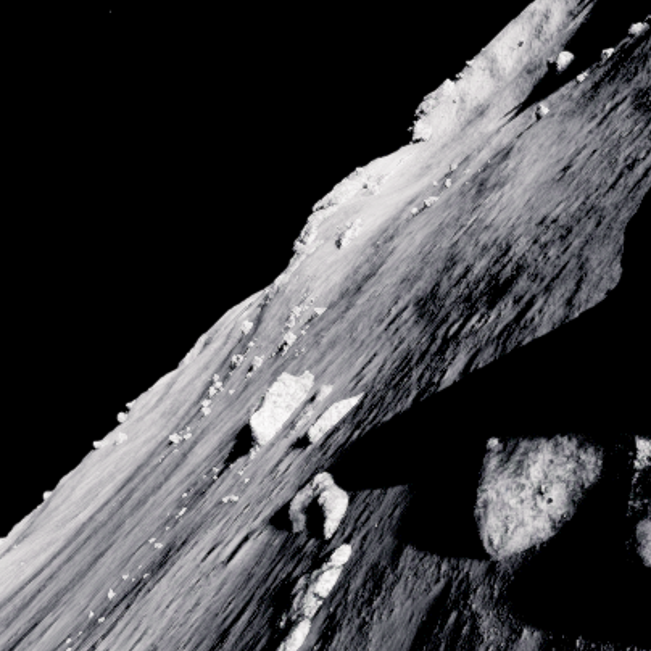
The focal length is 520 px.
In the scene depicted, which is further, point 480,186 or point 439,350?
point 480,186

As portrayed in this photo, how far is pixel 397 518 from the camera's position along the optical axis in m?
11.2

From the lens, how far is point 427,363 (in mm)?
19280

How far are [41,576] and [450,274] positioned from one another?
67749 millimetres

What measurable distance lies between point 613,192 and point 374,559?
15.2 metres

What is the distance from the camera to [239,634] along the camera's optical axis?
1366cm

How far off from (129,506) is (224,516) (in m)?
39.8

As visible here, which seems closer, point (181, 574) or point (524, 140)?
point (181, 574)

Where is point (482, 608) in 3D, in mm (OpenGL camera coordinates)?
(2168, -3827, -6914)

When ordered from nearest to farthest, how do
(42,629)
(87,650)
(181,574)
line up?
(181,574) → (87,650) → (42,629)

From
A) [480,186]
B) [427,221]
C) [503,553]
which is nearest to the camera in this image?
[503,553]

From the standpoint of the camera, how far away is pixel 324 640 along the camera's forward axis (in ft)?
32.2

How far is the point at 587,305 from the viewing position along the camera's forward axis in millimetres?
11511

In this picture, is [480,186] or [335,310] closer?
[480,186]

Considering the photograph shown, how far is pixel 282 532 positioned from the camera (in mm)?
17452

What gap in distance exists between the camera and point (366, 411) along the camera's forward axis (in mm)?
21017

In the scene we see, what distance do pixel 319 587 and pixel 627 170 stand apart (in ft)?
59.1

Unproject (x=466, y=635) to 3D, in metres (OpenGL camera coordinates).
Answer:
(1.91, -4.11, -6.80)

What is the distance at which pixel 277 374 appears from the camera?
56.7m

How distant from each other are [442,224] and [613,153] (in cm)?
2742

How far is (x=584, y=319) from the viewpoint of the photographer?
885 cm

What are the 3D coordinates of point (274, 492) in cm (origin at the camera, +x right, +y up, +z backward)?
(-203, -706, -2242)

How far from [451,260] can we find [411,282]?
5.41 meters
